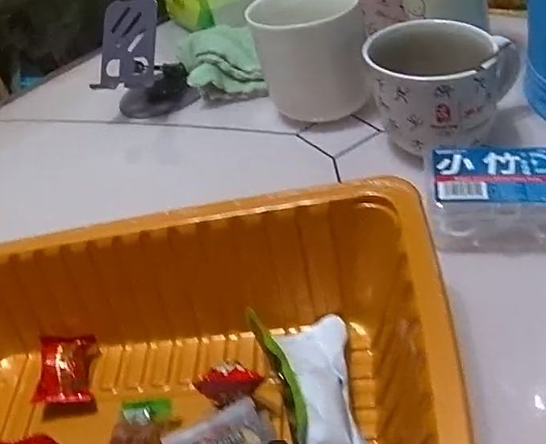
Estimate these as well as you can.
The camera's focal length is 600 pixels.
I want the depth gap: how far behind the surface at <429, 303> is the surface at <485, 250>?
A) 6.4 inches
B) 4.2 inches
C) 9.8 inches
B
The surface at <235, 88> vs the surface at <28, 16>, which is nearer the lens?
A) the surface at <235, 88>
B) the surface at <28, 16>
A
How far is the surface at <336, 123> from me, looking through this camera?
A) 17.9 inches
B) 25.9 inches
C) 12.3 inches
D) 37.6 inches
A
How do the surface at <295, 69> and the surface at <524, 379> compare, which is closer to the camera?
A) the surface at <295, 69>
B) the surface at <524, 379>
B
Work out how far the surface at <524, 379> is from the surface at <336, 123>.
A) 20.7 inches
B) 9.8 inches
B
